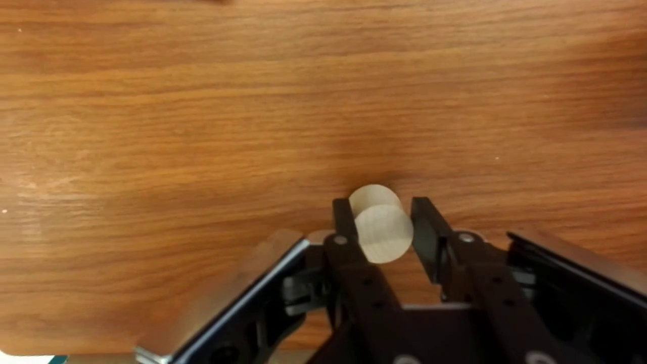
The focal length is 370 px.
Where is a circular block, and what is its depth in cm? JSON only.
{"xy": [384, 232], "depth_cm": 16.4}
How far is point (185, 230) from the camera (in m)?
0.211
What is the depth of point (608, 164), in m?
0.193
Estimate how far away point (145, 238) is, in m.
0.213
